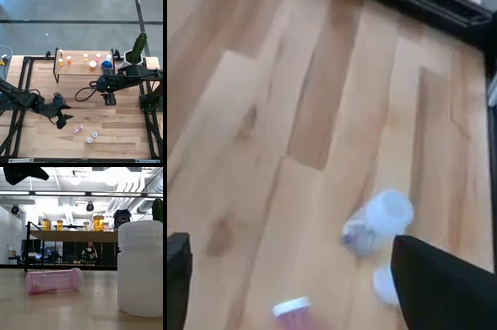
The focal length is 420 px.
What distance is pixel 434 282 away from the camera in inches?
3.52

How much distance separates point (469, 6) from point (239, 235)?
48.6cm

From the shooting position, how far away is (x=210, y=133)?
36.3 cm

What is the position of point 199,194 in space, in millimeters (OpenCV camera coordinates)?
(-108, 24, 329)

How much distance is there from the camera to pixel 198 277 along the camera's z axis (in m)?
0.293

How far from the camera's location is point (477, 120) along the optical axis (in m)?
0.532

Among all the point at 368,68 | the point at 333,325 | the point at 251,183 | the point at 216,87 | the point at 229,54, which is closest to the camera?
the point at 333,325

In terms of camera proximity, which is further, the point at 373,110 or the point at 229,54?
the point at 373,110

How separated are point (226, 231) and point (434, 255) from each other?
0.252 metres

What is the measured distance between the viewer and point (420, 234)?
40.3cm

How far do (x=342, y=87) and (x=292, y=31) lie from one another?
0.090 meters

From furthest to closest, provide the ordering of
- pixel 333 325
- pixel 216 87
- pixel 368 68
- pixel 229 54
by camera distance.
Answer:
pixel 368 68
pixel 229 54
pixel 216 87
pixel 333 325

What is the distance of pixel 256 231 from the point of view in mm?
333

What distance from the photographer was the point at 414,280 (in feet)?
0.318

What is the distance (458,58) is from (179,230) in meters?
0.443

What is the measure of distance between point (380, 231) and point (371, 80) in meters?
0.224

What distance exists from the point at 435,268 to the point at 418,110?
0.425 meters

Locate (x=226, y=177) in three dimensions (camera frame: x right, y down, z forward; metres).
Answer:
(-0.090, 0.010, 0.347)

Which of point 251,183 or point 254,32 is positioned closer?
point 251,183

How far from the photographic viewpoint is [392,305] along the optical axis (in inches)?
13.83

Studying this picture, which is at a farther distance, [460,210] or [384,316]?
[460,210]

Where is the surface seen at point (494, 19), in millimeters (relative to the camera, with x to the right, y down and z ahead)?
(208, -188, 592)

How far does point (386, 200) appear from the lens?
32.5 cm
